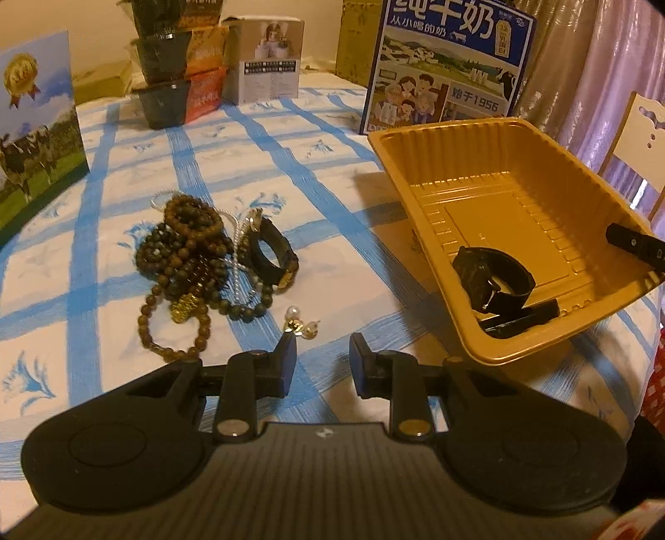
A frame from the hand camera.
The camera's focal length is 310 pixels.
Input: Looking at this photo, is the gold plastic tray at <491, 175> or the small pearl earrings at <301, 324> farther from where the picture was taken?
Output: gold plastic tray
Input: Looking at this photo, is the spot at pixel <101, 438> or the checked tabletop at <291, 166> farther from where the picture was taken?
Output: checked tabletop at <291, 166>
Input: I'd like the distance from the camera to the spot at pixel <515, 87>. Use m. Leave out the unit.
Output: 0.338
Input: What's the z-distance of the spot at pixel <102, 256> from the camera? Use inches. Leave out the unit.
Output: 8.3
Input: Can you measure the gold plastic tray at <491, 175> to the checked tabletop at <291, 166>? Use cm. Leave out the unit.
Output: 24.5
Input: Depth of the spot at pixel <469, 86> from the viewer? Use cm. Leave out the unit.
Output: 36.3
